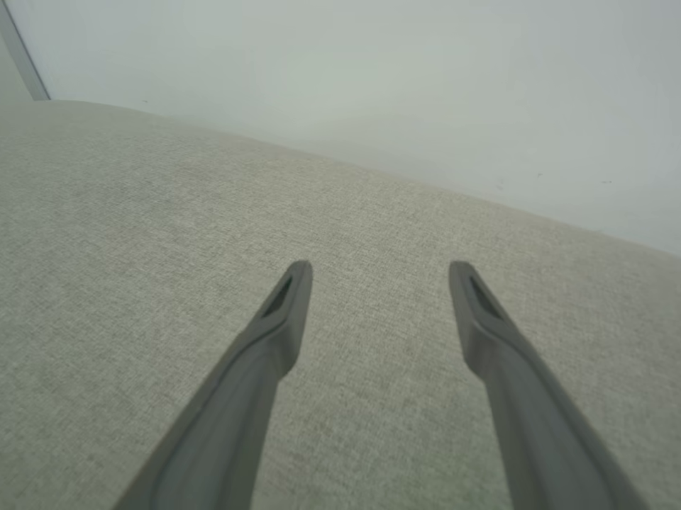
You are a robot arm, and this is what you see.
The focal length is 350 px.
Question: Any idea how far the spot at (85, 278) is from the pale wall seen at (421, 86) (inches)? Round it.
Answer: 15 inches.

Question: Any idea how far the spot at (17, 60) is from the spot at (142, 257) (inches)? Round it.
Answer: 34 inches.

Question: Any idea how far the spot at (230, 79) is from the spot at (318, 217) (inches)? Round it.
Answer: 16 inches.

Question: Any idea how far the spot at (172, 247) is from the spot at (352, 225) (inches)? Round it.
Answer: 4 inches.

Question: What's the range from the camera to the pale wall seen at (421, 86) (inches)? Round it.
Answer: 16 inches.

Question: Which of the spot at (318, 217) or the spot at (142, 257) is the shorter distance from the camera?
Answer: The spot at (142, 257).

